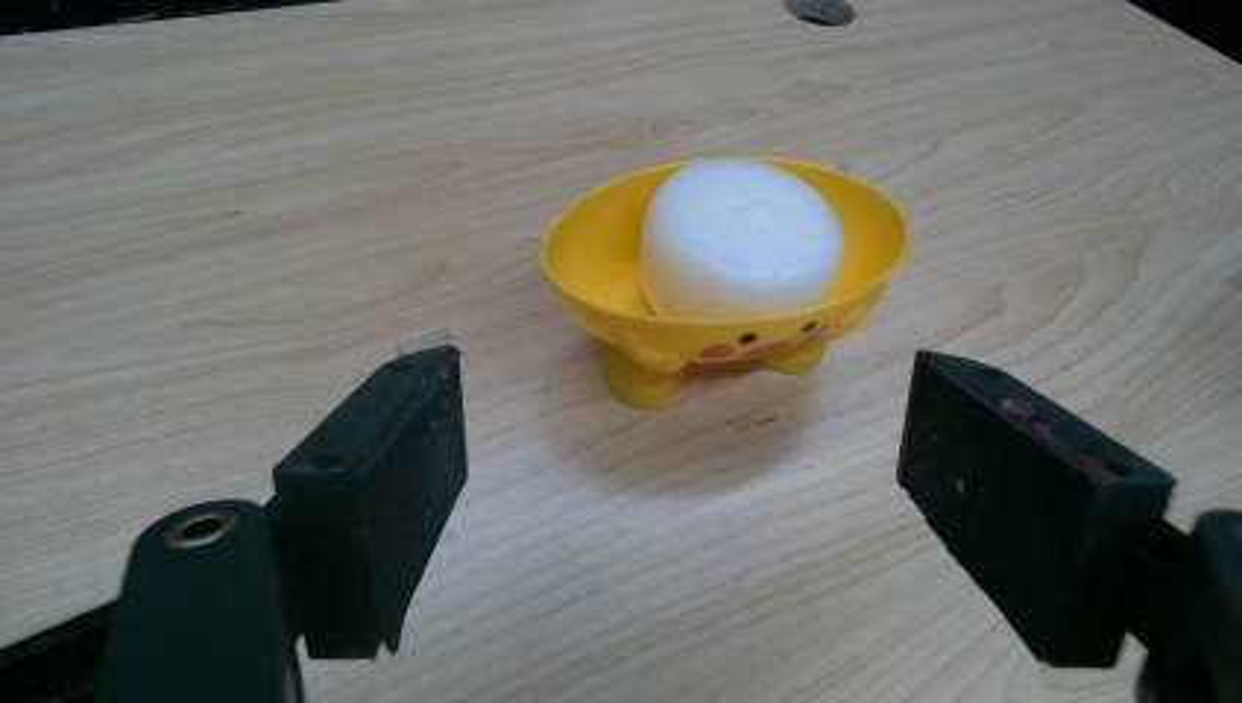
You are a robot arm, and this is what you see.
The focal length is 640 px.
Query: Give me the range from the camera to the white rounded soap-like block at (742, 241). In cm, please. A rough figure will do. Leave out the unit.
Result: 20
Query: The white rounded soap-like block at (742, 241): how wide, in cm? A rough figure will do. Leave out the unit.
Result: 6
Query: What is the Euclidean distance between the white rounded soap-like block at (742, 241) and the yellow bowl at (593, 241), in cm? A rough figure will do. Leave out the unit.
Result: 5
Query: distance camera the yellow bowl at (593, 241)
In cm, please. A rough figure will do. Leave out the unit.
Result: 22
